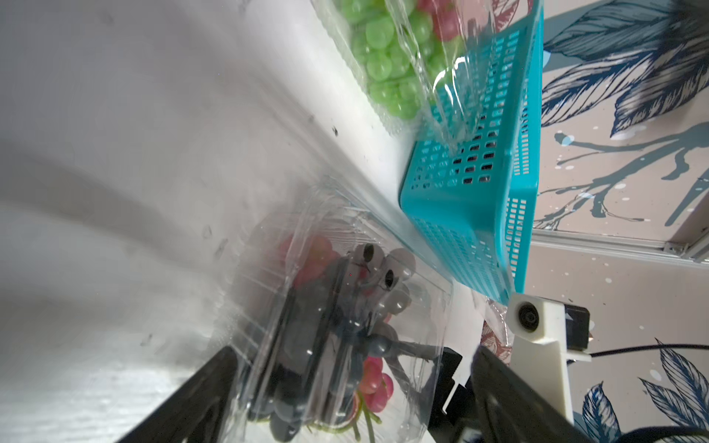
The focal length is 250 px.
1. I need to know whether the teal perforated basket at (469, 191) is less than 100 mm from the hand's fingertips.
nope
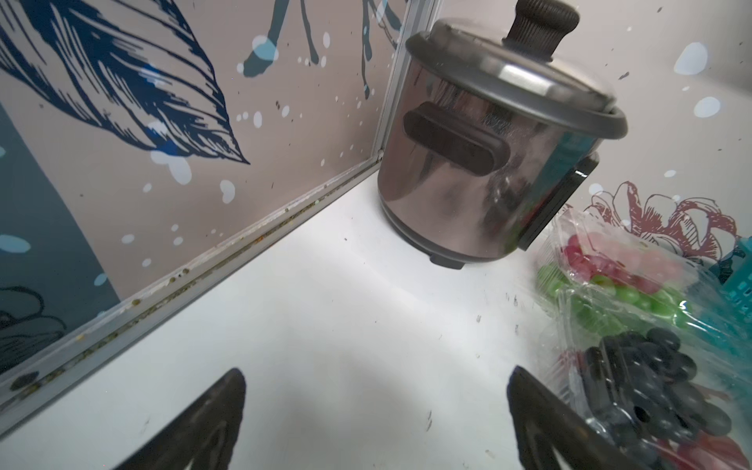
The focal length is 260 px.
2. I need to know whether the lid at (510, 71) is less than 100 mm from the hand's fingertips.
nope
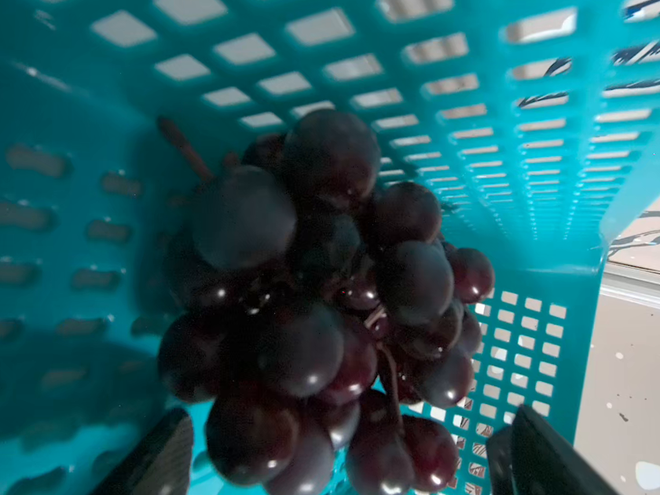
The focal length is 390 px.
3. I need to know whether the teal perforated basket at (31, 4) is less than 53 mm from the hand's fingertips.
nope
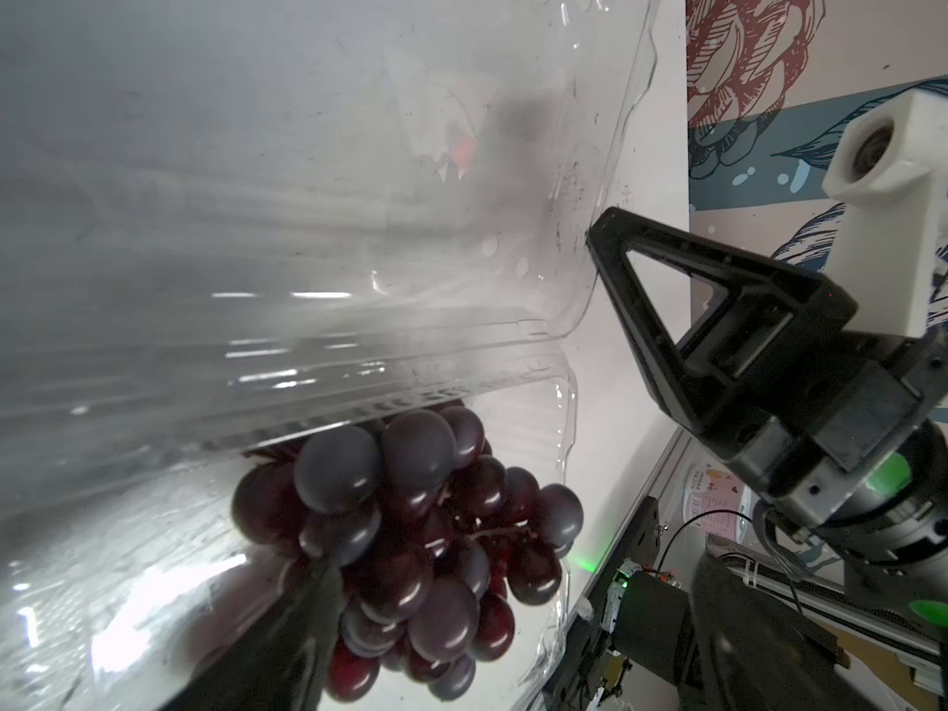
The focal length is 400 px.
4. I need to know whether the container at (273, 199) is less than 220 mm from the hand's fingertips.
yep
